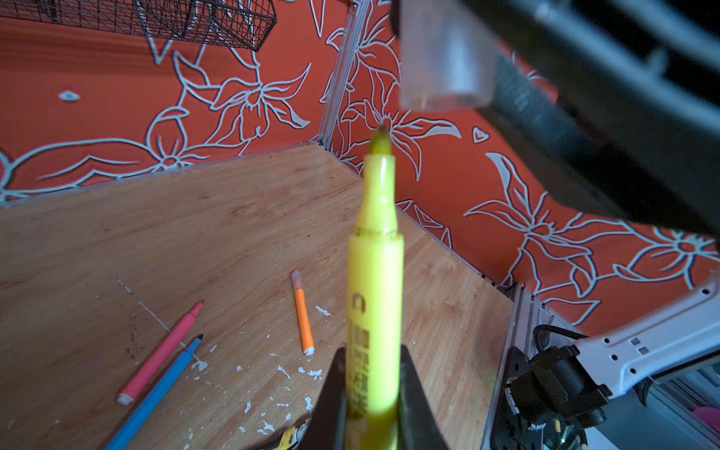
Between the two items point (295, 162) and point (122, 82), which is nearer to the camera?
point (122, 82)

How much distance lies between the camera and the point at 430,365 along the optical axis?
425 millimetres

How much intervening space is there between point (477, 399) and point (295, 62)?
778mm

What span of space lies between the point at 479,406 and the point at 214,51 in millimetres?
762

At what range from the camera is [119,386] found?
279 mm

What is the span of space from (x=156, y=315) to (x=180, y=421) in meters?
0.131

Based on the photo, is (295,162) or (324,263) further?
(295,162)

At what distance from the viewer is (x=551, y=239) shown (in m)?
0.608

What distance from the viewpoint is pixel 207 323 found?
13.88 inches

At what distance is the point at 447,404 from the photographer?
39.0cm

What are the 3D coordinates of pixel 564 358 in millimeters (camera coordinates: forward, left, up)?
(351, -276, -185)

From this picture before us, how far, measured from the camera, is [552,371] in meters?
0.355

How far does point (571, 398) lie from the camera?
1.106 feet

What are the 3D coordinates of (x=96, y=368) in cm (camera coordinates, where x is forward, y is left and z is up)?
(28.3, 30.2, -16.0)

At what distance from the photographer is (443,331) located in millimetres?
484

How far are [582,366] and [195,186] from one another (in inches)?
28.07

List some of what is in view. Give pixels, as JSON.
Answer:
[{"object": "yellow pen", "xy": [376, 273]}, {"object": "clear pen cap", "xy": [440, 66]}]

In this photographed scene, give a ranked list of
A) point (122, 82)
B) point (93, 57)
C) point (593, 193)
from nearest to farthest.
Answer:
1. point (593, 193)
2. point (93, 57)
3. point (122, 82)
